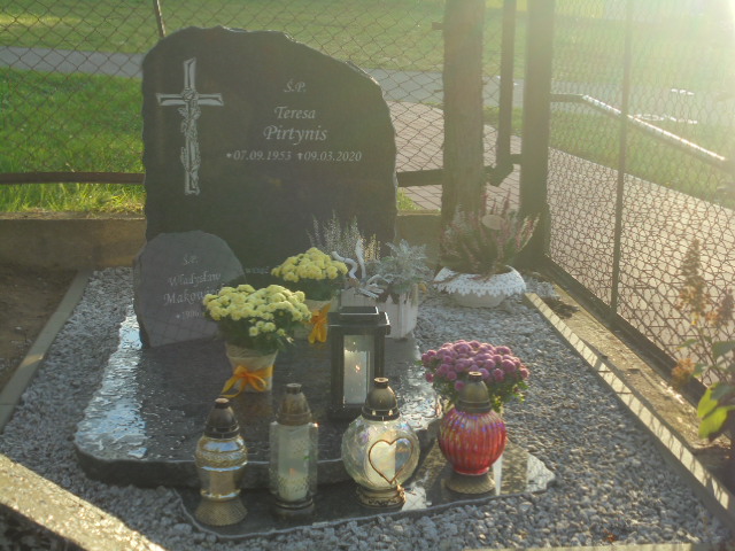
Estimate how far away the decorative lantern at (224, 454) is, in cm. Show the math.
Edges: (221, 397), (221, 527)
Physical size ≈ 28.8 cm
Size in the image = 527 - 397 = 130 px
Focal length ≈ 1190 px
Depth = focal length × physical size / size in the image = 1190 × 28.8 / 130 = 263.6 cm
